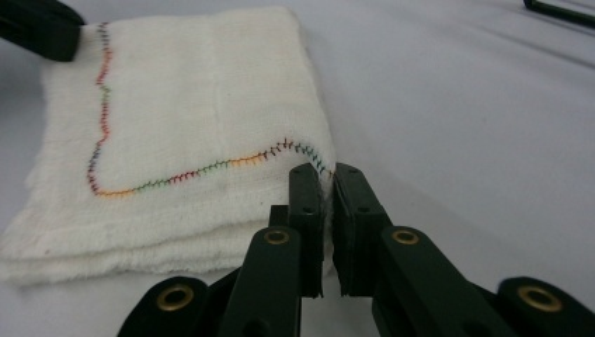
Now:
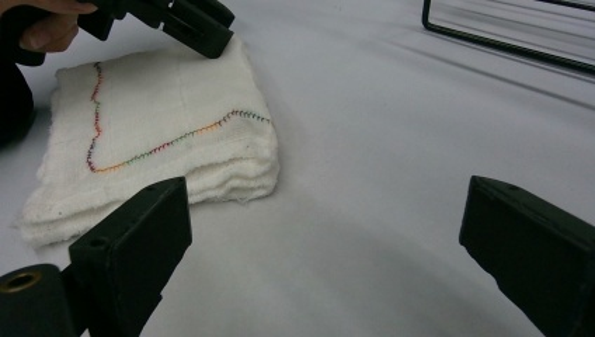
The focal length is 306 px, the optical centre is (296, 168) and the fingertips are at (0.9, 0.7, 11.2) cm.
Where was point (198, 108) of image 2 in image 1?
[236, 126]
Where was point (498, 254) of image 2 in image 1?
out of view
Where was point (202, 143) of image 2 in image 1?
[240, 184]
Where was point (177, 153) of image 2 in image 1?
[205, 192]
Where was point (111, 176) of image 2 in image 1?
[117, 206]
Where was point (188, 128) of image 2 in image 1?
[221, 154]
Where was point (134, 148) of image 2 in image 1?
[147, 169]
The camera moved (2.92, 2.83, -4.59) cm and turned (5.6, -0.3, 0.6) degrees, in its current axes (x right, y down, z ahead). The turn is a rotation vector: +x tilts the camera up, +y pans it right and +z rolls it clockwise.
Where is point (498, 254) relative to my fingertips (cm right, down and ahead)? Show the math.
In image 1: out of view, so can't triangulate
Estimated depth ~ 8.0 cm
Right of the camera = (x - centre x) * depth / focal length = (498 - 296) * 8.0 / 306 = 5.3 cm
Down from the camera = (y - centre y) * depth / focal length = (254 - 168) * 8.0 / 306 = 2.2 cm
Offset = (right, down, depth) - fingertips = (5.3, 2.2, 8.0) - (0.9, 0.7, 11.2) = (4.4, 1.5, -3.2) cm
Is that point where the fingertips would close? maybe
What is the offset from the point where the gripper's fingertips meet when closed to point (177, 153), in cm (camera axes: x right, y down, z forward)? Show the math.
In image 1: (205, 192)
Lens distortion: small
Without the rotation = (205, 192) rotated by (-5.6, 0.3, -0.6) degrees = (206, 223)
Shift in y = 223 - 153 = 70 px
Pixels from centre = 223 - 168 = 55 px
Depth = (focal length * move down - pixels from centre * move ahead) / shift = (306 * 2.83 - 55 * (-4.59)) / 70 = (865.98 - (-252.45)) / 70 = 1118.43 / 70 = 16.0 cm
Right of the camera = (x - centre x) * depth / focal length = (177 - 296) * 16.0 / 306 = -6.2 cm
Down from the camera = (y - centre y) * depth / focal length = (153 - 168) * 16.0 / 306 = -0.8 cm
Offset = (right, down, depth) - fingertips = (-6.2, -0.8, 16.0) - (0.9, 0.7, 11.2) = (-7.1, -1.5, 4.8) cm
Is that point where the fingertips would close? no
